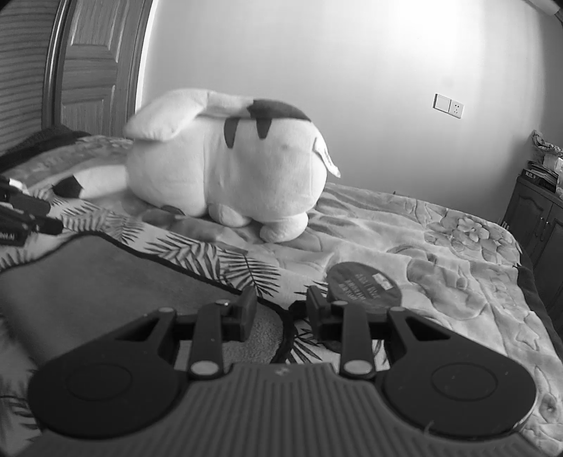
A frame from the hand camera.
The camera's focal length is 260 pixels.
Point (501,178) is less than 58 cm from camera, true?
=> No
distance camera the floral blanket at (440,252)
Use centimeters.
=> 46.6 cm
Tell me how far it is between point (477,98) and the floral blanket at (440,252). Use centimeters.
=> 115.8 cm
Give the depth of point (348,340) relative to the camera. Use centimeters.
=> 6.8 cm
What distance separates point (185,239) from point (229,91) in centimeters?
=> 130.2 cm
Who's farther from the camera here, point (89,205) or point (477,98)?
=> Point (477,98)
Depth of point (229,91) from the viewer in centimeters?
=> 133.5 cm
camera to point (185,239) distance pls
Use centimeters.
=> 33.2 cm
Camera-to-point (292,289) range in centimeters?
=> 28.6 cm
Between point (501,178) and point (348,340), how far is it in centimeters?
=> 163.9 cm
